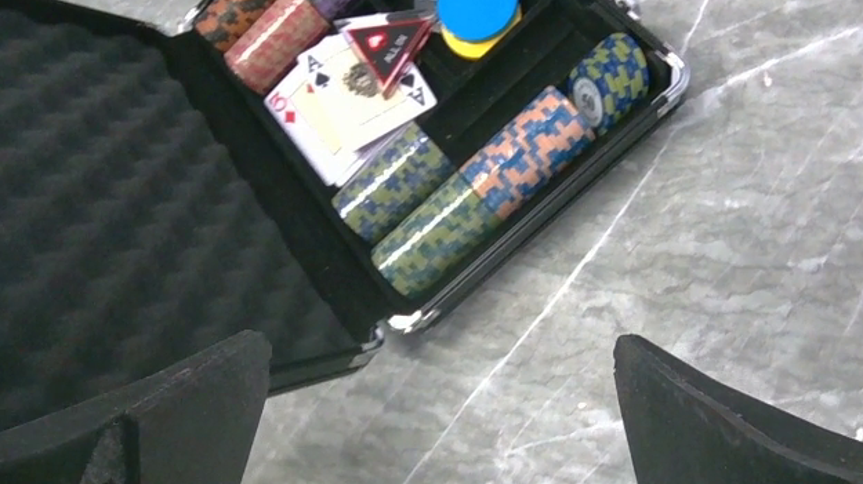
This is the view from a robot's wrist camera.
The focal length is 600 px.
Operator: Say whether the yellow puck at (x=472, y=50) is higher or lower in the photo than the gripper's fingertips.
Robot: Higher.
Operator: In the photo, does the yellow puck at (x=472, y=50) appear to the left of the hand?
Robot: No
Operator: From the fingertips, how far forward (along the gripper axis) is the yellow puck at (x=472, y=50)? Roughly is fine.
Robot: About 10 in.
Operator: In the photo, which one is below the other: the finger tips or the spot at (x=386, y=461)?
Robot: The spot at (x=386, y=461).
